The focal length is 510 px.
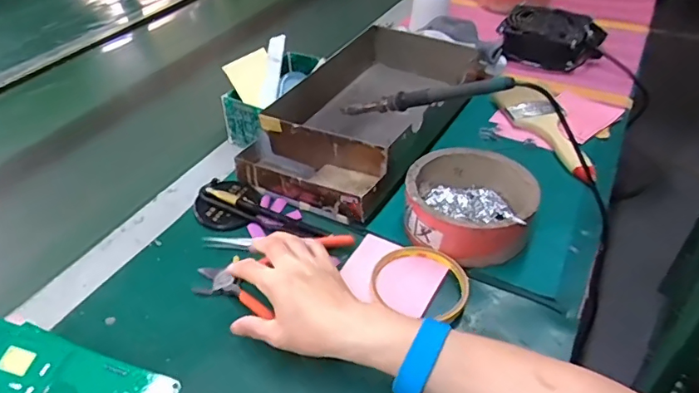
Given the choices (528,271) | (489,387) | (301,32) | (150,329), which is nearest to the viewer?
(489,387)

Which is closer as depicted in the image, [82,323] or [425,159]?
[82,323]

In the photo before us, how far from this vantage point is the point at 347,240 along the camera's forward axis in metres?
0.487

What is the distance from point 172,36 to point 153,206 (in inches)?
42.33

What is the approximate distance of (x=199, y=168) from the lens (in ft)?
1.977

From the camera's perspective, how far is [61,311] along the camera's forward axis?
17.04 inches

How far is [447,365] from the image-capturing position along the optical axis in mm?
346

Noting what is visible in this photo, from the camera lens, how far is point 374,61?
0.745 meters

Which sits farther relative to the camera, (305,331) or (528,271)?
(528,271)

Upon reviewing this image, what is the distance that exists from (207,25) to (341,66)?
34.48 inches

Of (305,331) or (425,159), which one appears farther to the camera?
(425,159)

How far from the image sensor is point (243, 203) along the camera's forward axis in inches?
20.68

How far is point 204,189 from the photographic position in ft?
1.770

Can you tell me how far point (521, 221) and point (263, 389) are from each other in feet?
0.840

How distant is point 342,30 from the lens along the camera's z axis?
938 millimetres

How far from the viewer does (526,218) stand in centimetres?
46.3

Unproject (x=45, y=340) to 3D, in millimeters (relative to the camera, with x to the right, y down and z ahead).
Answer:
(-161, 76, 262)

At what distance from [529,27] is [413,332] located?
0.599 metres

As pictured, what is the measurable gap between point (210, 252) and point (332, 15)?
2.084 feet

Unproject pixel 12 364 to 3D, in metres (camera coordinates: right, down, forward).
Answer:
(-0.171, 0.085, 0.250)

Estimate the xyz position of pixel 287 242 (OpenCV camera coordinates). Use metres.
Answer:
(-0.052, 0.038, 0.417)

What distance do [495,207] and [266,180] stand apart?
24.0cm

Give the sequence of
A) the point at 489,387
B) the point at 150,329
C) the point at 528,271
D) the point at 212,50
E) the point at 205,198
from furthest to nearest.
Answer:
the point at 212,50, the point at 205,198, the point at 528,271, the point at 150,329, the point at 489,387
